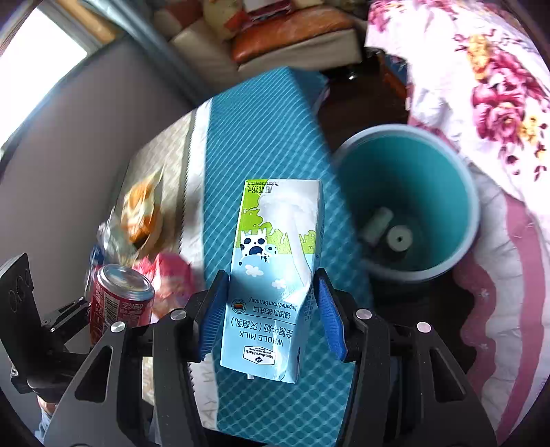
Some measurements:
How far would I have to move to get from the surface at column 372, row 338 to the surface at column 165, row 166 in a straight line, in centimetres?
46.1

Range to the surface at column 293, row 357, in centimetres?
9.8

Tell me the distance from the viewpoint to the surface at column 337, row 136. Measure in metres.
0.883

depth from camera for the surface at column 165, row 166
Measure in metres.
0.403

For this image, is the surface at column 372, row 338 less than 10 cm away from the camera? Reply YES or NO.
YES.

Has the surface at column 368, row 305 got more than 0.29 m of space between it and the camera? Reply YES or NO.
NO.

